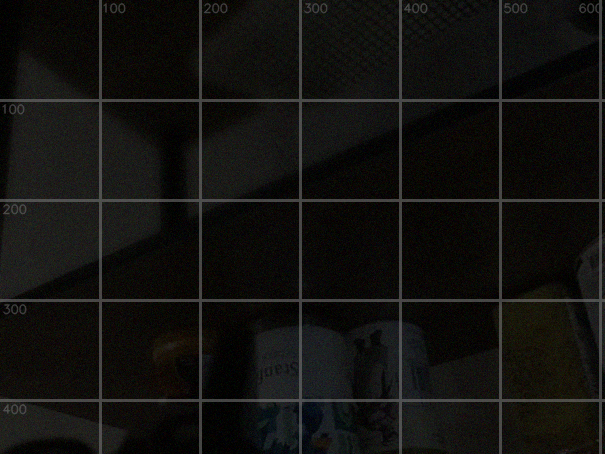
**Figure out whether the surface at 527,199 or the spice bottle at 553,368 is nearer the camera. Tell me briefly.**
The surface at 527,199 is closest.

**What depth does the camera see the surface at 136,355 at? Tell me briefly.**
Maybe 21.6 inches.

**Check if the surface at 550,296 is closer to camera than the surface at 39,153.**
yes

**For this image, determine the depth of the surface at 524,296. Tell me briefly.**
20.5 inches.

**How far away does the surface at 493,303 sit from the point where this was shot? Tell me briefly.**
21.4 inches, roughly.

